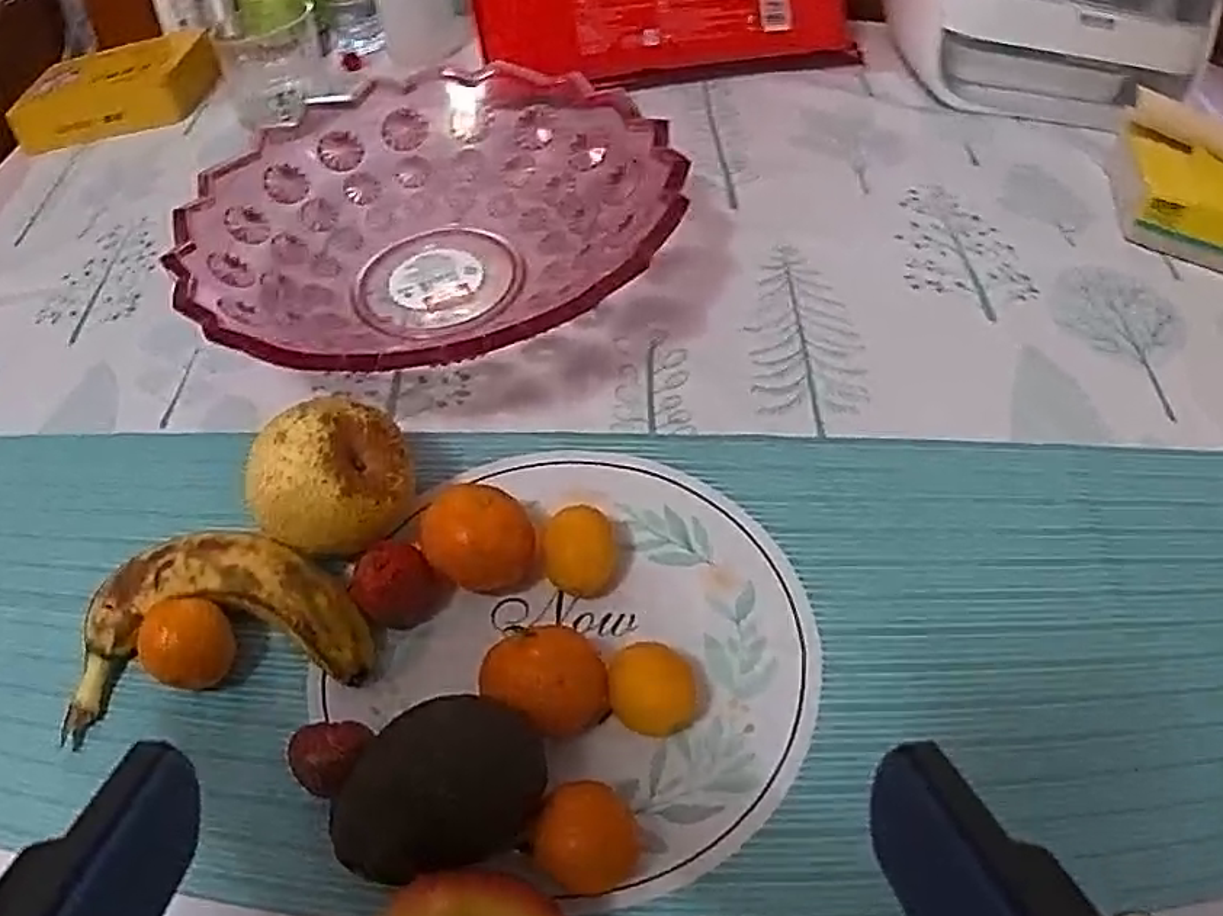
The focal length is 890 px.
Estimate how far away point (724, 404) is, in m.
0.420
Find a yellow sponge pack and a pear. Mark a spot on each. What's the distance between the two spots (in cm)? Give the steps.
Yellow sponge pack: pixel (1209, 199), depth ≈ 42.6 cm
Pear: pixel (330, 475), depth ≈ 34.0 cm
Gap in the image plane ≈ 54.7 cm
Depth gap = 42.6 - 34.0 = 8.6 cm
Distance = sqrt(gap in the image plane^2 + depth gap^2) = sqrt(54.7^2 + 8.6^2) = 55.4 cm
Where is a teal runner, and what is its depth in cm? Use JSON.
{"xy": [1114, 649], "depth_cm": 32.0}
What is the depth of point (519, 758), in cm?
27.8
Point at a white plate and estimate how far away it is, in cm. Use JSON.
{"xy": [737, 664], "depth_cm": 34.0}
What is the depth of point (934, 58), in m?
0.547
